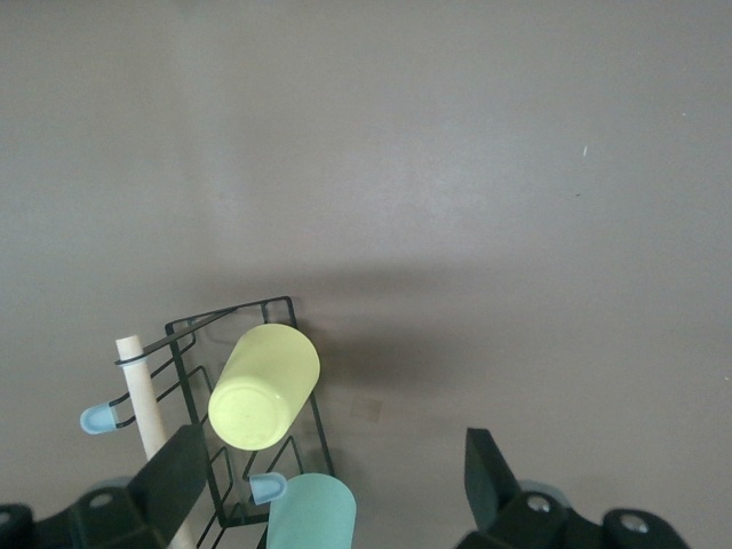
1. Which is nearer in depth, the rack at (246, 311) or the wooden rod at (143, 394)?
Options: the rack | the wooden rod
the wooden rod
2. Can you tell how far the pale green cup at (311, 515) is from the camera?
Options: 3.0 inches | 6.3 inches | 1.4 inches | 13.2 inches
13.2 inches
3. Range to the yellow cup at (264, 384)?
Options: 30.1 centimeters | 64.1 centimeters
30.1 centimeters
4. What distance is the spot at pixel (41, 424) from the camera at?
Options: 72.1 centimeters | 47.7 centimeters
47.7 centimeters
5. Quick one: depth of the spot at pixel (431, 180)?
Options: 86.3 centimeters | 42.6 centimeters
42.6 centimeters
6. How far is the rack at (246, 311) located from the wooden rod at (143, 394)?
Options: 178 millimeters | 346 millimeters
178 millimeters
